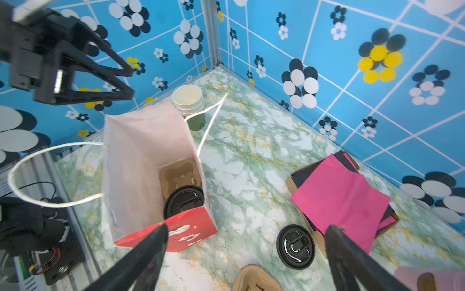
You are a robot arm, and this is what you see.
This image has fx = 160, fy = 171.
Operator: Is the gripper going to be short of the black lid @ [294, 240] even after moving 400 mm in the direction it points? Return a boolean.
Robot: False
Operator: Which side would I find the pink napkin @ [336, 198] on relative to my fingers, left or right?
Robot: right
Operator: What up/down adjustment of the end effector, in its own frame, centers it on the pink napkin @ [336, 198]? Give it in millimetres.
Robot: down 236
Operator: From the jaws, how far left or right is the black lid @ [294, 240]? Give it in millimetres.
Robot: right 120
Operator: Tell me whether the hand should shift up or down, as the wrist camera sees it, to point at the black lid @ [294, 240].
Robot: down
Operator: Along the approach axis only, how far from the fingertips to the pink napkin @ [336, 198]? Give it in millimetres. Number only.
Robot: 259
